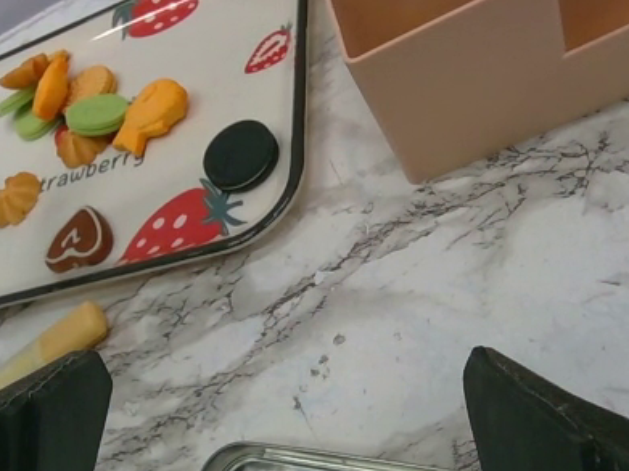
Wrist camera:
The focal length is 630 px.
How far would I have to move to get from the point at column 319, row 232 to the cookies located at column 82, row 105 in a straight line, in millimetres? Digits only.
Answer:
225
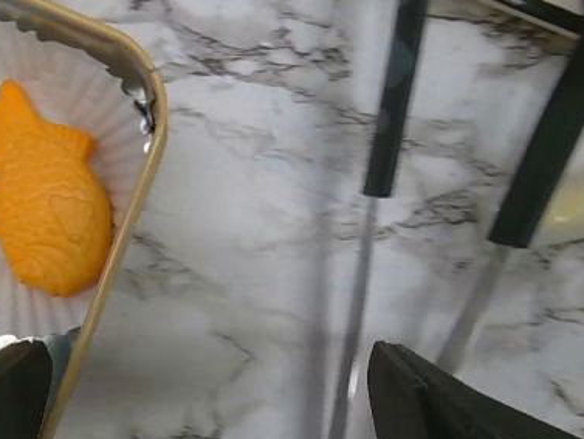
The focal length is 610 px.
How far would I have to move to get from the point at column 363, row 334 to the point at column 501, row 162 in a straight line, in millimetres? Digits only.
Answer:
82
